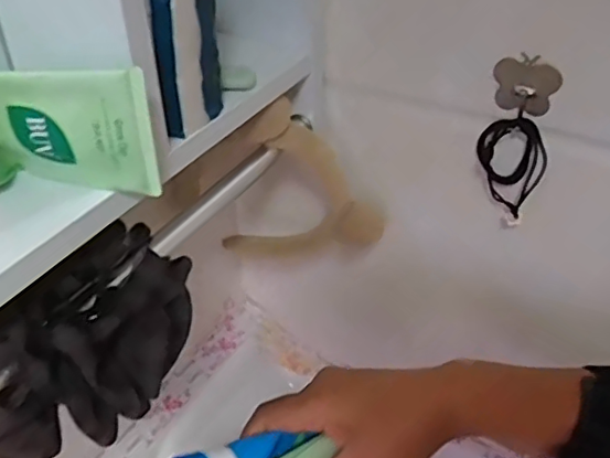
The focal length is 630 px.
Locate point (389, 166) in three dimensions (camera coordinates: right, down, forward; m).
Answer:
(0.069, -0.052, 0.513)

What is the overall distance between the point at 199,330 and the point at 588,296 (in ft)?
1.261

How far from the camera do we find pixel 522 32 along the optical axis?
0.424 meters

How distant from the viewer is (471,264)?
52.3 cm

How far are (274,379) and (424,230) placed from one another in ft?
0.932

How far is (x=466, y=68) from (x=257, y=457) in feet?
1.084

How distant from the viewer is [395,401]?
39.6cm

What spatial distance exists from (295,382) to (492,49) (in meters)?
0.431

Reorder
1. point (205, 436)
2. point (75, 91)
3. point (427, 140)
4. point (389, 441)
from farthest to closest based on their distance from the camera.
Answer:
1. point (205, 436)
2. point (427, 140)
3. point (389, 441)
4. point (75, 91)

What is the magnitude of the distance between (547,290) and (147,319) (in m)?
0.327

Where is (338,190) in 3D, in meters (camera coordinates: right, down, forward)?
(0.027, -0.032, 0.513)

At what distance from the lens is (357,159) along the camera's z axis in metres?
0.519

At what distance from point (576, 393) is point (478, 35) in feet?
0.842

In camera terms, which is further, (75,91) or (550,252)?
(550,252)

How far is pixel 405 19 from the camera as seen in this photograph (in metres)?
0.510

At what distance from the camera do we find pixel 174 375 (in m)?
0.652

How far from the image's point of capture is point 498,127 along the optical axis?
1.493ft

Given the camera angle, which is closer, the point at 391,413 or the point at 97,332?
the point at 97,332

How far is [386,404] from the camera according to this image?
394mm

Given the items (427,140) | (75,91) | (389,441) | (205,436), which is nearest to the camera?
(75,91)

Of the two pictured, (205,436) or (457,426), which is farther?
(205,436)

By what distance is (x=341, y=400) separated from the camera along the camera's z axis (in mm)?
391

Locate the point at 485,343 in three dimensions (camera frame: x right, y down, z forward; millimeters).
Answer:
(156, 99, 551)
